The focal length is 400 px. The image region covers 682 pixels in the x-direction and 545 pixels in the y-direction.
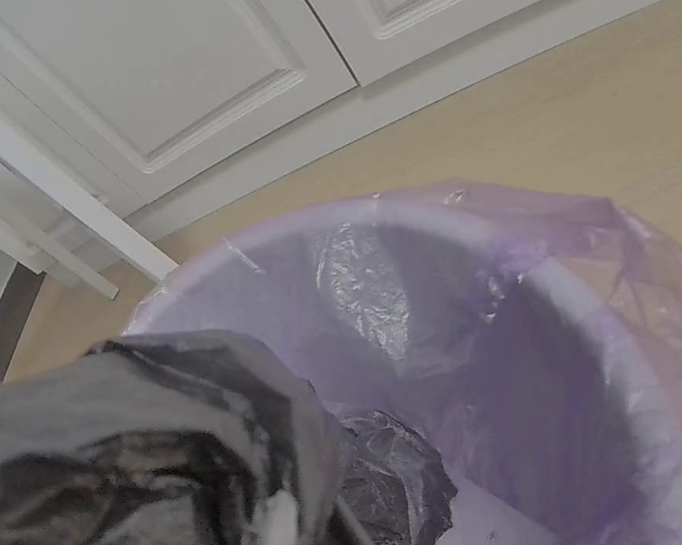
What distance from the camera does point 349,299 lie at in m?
0.173

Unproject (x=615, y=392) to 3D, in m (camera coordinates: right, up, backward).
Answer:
(0.067, -0.029, -0.089)

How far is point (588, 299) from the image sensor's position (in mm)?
103

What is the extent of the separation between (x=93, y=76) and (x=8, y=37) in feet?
0.442

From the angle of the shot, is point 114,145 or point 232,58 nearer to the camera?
point 232,58

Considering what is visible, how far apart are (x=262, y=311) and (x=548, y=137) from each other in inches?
15.87

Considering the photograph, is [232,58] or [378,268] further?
[232,58]

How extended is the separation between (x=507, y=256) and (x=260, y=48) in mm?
455

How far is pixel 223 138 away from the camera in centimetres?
55.1

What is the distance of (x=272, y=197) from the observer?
0.621 metres

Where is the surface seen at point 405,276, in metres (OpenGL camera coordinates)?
(0.025, -0.002, -0.155)

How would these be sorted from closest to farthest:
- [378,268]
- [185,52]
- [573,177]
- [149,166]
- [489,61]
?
1. [378,268]
2. [573,177]
3. [185,52]
4. [489,61]
5. [149,166]

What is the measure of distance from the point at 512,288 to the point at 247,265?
112 millimetres

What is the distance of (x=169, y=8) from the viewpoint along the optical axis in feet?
1.285

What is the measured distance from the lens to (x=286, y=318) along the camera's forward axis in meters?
0.188

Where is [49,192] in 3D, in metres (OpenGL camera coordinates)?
(-0.250, 0.068, -0.287)

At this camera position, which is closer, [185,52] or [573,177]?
[573,177]

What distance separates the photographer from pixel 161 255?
0.395 meters

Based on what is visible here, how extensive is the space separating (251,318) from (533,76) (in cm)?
50.6

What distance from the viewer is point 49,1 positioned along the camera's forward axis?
345 mm

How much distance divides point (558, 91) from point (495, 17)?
0.119 m

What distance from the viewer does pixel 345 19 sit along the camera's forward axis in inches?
17.14

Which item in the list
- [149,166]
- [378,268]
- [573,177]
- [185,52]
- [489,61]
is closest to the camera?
[378,268]
